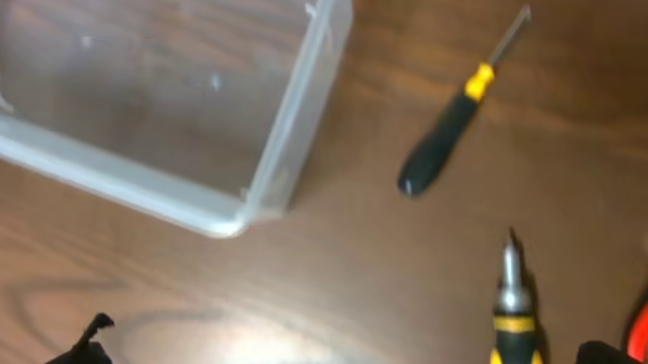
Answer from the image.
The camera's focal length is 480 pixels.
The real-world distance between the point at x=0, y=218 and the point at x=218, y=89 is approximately 21.5 centimeters.
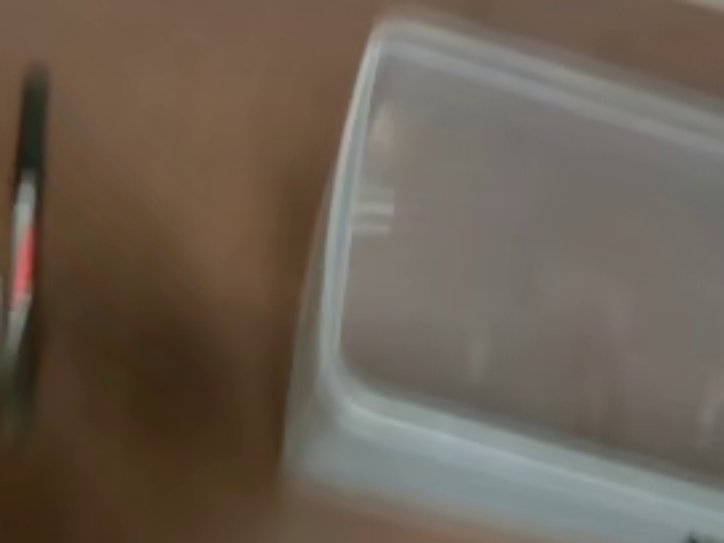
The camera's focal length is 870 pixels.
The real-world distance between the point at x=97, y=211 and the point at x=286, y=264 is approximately 9.2 centimeters.
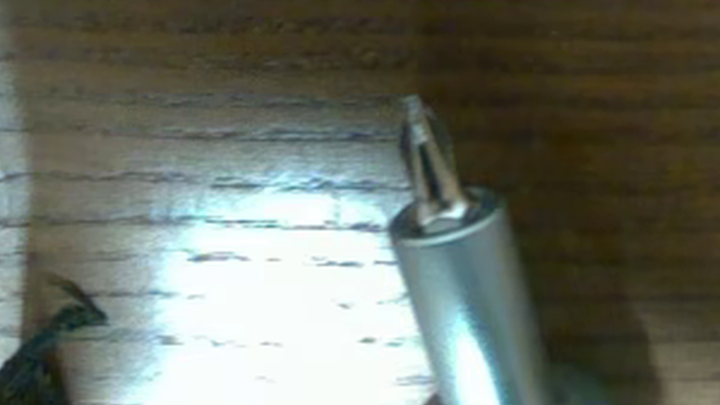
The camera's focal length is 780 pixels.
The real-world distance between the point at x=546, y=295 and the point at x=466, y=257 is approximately 2.1 centimeters.
